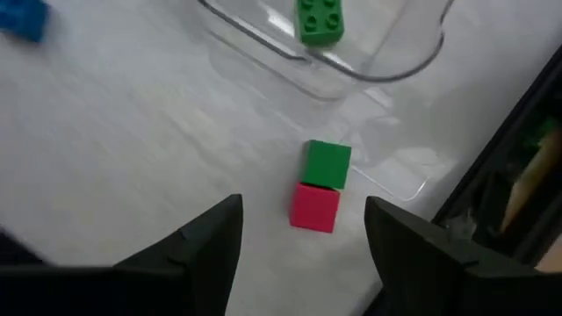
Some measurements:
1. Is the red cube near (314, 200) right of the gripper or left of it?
Right.
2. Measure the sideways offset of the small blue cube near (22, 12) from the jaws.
Left by 19.5 centimeters.
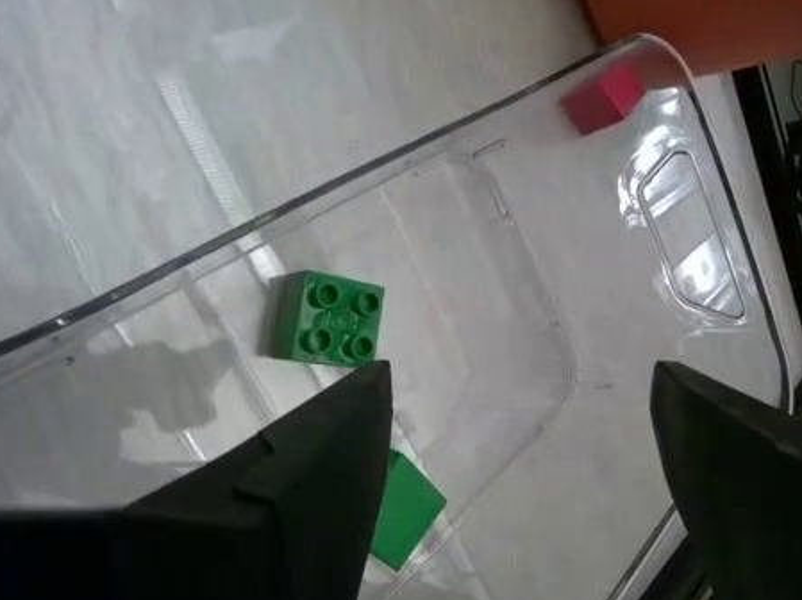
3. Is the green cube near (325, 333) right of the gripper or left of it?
Left.
